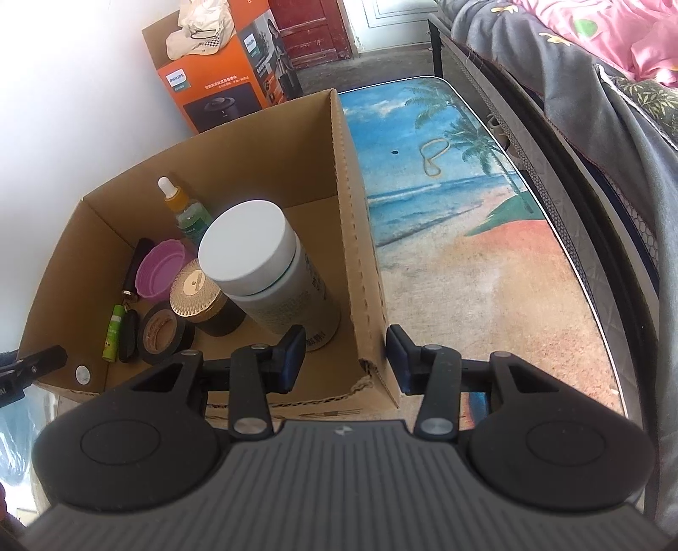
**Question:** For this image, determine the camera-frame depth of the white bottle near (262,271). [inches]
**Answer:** 5.7 in.

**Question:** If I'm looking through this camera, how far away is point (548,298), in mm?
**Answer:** 202 mm.

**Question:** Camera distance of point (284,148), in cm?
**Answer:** 27.2 cm.

